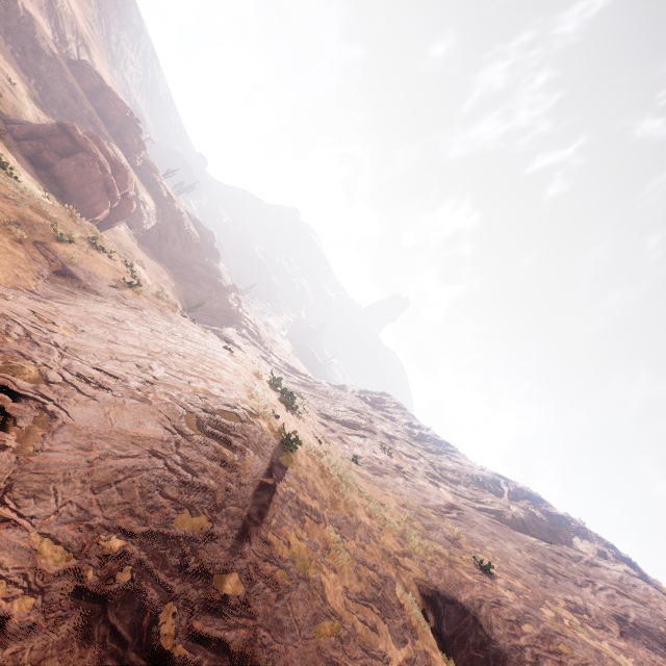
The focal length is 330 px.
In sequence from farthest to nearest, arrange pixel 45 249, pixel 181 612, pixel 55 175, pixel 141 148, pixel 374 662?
pixel 141 148 → pixel 55 175 → pixel 45 249 → pixel 374 662 → pixel 181 612

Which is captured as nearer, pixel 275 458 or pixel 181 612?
pixel 181 612

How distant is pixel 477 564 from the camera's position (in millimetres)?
12523

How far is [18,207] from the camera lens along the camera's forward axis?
11414 mm

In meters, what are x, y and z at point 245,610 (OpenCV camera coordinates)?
(-1.24, 3.92, 4.71)

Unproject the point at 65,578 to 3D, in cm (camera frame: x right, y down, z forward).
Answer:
(-291, 266, 361)

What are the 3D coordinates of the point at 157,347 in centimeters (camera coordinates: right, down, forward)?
(-445, 36, 845)

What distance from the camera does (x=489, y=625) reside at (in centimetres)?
892

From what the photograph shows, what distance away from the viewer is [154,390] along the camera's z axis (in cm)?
655

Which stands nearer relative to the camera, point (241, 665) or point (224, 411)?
point (241, 665)

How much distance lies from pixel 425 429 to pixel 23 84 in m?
62.6

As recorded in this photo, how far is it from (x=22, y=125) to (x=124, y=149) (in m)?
30.9

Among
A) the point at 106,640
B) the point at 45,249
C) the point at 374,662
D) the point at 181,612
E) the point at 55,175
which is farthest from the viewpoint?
the point at 55,175

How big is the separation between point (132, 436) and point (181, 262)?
187 ft

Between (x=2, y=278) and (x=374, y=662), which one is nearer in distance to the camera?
(x=374, y=662)

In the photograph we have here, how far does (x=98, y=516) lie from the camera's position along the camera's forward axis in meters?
4.23

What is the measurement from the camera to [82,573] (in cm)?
375

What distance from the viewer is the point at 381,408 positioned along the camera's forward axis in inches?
2039

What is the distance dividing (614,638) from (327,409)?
2183 centimetres

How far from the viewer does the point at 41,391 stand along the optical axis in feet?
16.1

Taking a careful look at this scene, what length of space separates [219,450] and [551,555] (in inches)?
953

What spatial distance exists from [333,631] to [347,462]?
30.6ft

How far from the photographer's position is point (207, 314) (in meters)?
51.2
